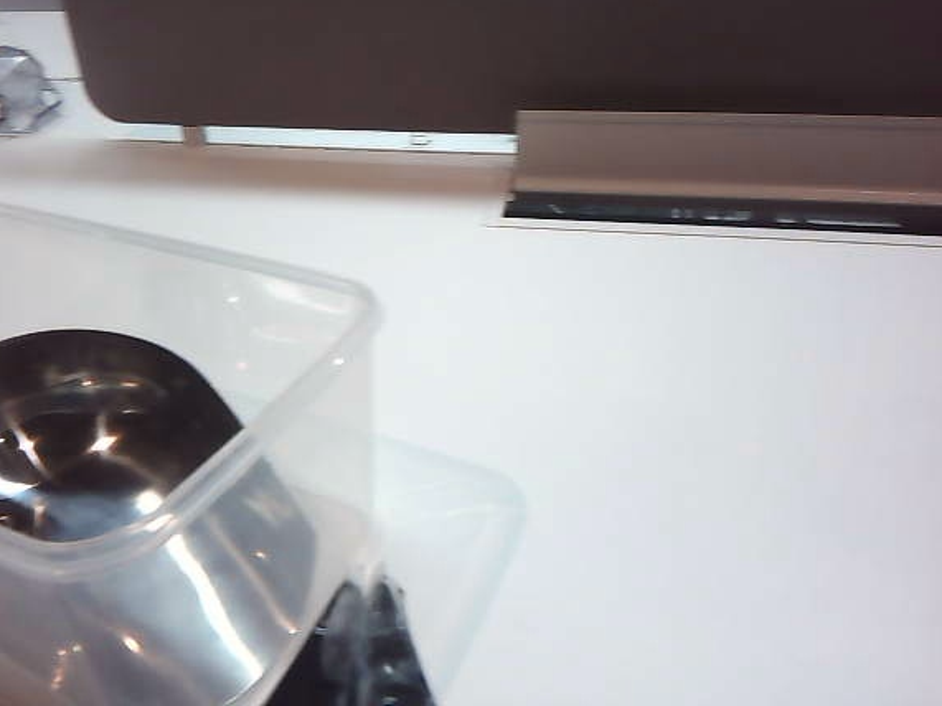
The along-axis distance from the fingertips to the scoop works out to 16.9 centimeters.
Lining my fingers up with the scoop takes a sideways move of 13.6 centimeters to the left.
